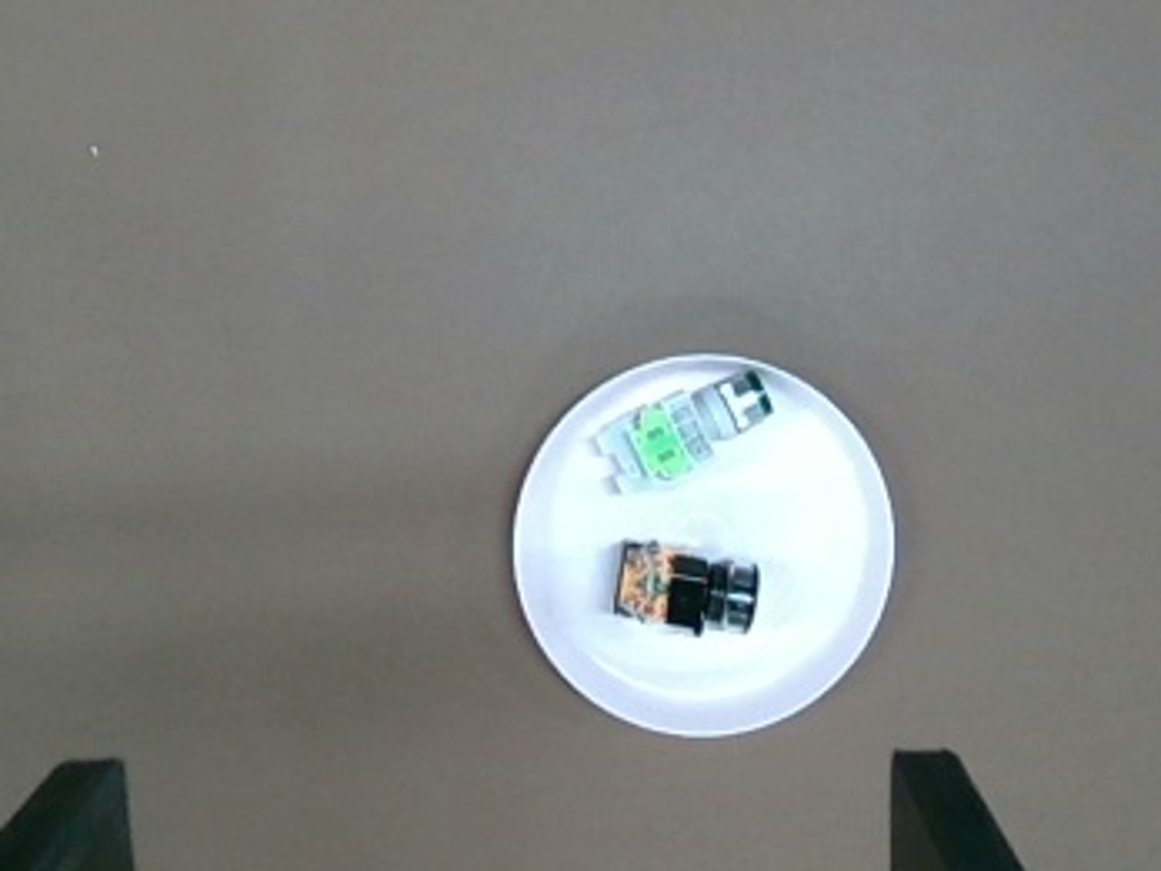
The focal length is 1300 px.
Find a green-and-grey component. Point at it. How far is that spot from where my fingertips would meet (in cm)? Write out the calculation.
Where the fingertips would meet: at (509, 779), depth: about 16.4 cm
Green-and-grey component: at (665, 438), depth: about 60.9 cm
Forward = object depth - fingertip depth = 60.9 - 16.4 = 44.5 cm
Right of the fingertips: about 4.4 cm
Down from the fingertips: about 0.1 cm
Distance = sqrt(forward^2 + right^2 + down^2) = sqrt(44.5^2 + 4.4^2 + 0.1^2) = 44.7 cm
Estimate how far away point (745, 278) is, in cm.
64.1
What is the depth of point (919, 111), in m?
0.645
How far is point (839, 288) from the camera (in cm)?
64.3
